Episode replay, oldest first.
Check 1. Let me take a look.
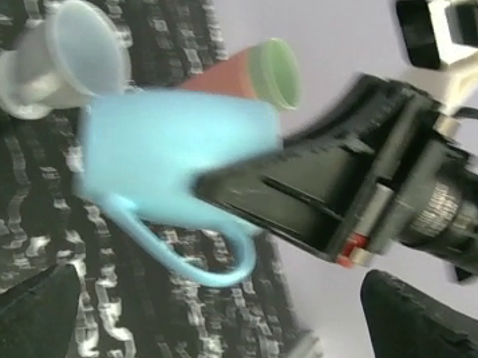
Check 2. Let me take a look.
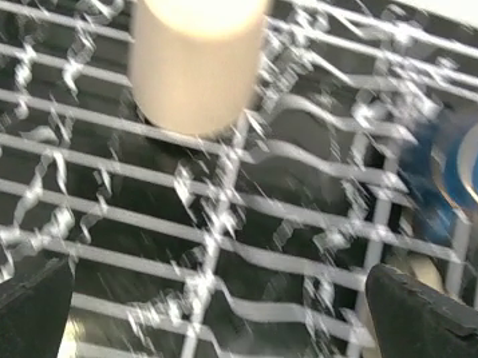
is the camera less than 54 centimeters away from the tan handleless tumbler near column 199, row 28 yes
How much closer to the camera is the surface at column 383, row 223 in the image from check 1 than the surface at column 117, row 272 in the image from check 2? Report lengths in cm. 8.0 centimeters
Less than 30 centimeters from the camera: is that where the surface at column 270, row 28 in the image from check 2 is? no
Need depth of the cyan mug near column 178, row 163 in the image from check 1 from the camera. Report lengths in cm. about 27.8 centimeters
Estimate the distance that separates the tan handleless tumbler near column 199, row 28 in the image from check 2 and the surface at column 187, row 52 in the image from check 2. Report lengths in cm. about 1.9 centimeters
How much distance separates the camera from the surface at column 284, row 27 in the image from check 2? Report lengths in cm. about 40.9 centimeters
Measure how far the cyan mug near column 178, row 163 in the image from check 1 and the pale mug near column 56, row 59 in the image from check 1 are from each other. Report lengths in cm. about 18.9 centimeters
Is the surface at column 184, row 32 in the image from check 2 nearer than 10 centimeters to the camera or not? no
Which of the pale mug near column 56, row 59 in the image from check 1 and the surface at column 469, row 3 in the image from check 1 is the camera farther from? the pale mug near column 56, row 59 in the image from check 1
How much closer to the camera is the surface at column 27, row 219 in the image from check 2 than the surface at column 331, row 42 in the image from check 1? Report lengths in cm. 48.4 centimeters
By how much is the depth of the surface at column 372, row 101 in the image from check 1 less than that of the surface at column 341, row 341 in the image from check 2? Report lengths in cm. 8.3 centimeters
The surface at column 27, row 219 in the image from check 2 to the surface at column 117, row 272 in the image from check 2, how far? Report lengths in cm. about 7.2 centimeters
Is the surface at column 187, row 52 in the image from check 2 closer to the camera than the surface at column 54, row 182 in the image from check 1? yes
